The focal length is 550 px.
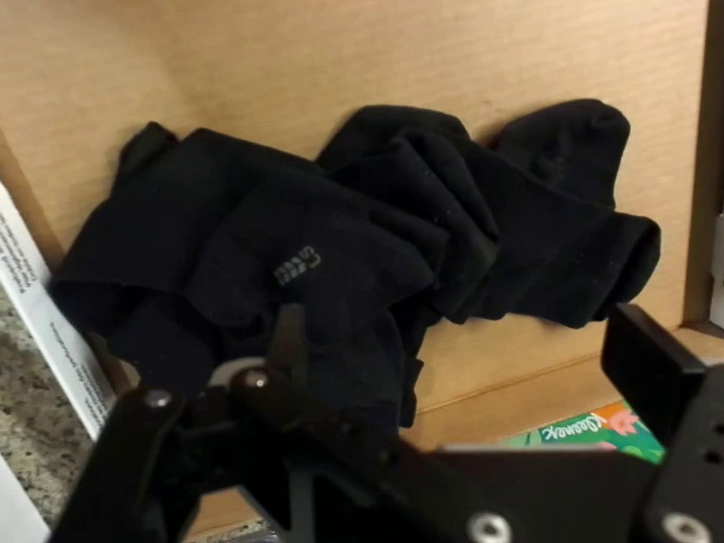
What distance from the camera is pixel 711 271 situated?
1.200 ft

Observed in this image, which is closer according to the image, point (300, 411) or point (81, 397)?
point (300, 411)

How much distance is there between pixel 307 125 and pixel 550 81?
5.18 inches

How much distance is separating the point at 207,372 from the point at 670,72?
295 mm

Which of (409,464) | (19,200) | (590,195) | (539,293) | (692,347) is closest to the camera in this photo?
(409,464)

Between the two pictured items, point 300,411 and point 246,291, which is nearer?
point 300,411

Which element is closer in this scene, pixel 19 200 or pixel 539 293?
pixel 19 200

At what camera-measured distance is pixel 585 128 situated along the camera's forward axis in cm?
29.0

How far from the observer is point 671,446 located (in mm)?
89

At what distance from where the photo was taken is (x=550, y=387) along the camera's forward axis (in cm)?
36.1

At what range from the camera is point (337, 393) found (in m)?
0.282

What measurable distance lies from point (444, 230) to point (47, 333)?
7.77 inches

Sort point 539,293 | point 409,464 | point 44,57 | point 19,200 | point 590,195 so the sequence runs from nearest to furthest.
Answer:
point 409,464, point 44,57, point 19,200, point 590,195, point 539,293

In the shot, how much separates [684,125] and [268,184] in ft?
0.789

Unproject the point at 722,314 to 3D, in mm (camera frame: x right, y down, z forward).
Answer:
(237, 29, 366)

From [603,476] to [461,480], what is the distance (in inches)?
1.11

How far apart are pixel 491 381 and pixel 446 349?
0.044 meters

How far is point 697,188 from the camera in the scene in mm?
339

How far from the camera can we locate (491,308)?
12.69 inches

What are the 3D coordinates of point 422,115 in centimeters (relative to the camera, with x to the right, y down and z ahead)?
(3.0, -7.8, 27.7)

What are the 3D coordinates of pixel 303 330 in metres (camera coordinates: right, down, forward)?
(-0.015, 0.015, 0.141)

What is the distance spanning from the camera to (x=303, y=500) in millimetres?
99

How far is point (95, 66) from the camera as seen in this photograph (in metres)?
0.249
